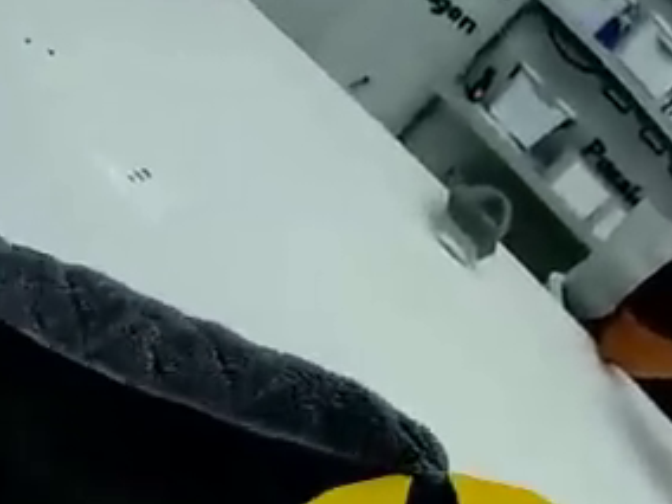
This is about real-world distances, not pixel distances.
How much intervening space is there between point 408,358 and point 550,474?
0.780 feet

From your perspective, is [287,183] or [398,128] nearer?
[287,183]

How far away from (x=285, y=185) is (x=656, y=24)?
161.0cm

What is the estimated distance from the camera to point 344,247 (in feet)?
1.938

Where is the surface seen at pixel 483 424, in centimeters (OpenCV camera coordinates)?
(16.0, 19.6, 51.8)

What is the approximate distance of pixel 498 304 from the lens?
0.753m

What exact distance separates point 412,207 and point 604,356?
50.5 centimetres

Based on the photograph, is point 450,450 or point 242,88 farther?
point 242,88

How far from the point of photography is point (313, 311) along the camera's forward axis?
1.582ft

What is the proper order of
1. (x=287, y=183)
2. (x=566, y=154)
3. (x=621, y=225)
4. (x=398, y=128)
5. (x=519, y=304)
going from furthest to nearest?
(x=398, y=128) → (x=566, y=154) → (x=621, y=225) → (x=519, y=304) → (x=287, y=183)

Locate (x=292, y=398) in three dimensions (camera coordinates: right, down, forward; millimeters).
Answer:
(-12, 38, 126)

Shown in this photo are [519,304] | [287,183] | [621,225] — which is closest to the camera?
[287,183]

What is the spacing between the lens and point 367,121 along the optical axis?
2.995 feet

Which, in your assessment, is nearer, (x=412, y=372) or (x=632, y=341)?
(x=412, y=372)

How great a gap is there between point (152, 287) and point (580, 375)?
716 millimetres

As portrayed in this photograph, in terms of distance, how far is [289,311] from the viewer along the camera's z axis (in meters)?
0.462

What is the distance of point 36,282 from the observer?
12.9 centimetres

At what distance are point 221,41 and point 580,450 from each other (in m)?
0.828

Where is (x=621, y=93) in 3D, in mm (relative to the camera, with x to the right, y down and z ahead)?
(1388, -797, 2089)

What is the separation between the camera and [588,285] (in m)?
1.278

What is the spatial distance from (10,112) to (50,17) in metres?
0.200

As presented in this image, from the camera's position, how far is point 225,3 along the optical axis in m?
0.870

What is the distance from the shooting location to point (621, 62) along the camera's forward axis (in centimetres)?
150.8
